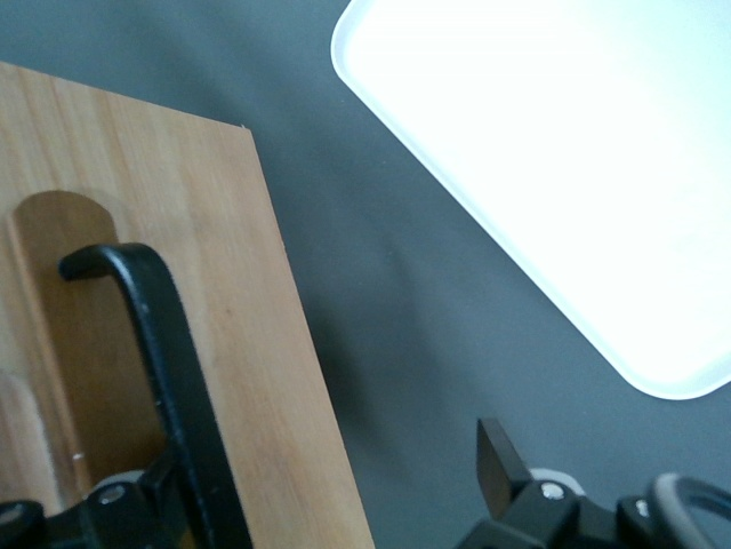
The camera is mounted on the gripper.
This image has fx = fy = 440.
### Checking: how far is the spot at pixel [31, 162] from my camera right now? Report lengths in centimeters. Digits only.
14.2

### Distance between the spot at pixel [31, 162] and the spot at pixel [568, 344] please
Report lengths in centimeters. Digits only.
33.0

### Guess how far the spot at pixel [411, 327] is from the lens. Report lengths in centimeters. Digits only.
38.4

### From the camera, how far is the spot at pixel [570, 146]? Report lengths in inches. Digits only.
12.2

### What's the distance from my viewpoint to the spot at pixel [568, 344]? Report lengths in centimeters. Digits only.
32.8

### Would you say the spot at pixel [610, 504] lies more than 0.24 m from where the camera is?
yes

